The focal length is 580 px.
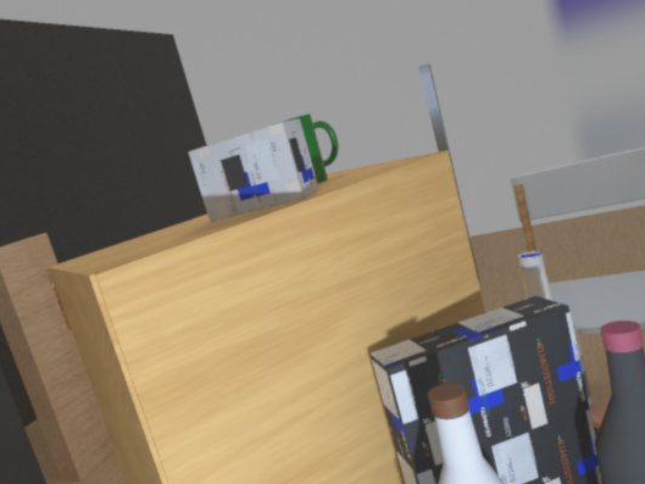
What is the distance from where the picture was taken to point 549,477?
25.61 inches

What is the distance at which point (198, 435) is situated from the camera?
1.793 feet

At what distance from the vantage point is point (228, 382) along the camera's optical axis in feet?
1.854

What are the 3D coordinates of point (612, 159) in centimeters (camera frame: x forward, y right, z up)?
(190.8, 88.9, 25.4)

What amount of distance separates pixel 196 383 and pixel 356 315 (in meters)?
0.199

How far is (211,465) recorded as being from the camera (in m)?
0.554

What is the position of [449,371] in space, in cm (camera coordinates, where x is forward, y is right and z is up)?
(60.6, 12.8, -13.3)

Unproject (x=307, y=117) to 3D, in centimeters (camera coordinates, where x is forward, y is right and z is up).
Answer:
(79.7, -2.2, 16.9)

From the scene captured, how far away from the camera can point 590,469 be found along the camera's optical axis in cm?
66.3

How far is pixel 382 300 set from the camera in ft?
2.211

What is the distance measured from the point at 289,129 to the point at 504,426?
15.51 inches

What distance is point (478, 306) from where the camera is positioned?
76.1 cm

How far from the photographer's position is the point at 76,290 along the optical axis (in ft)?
1.905

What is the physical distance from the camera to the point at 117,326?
1.655 ft
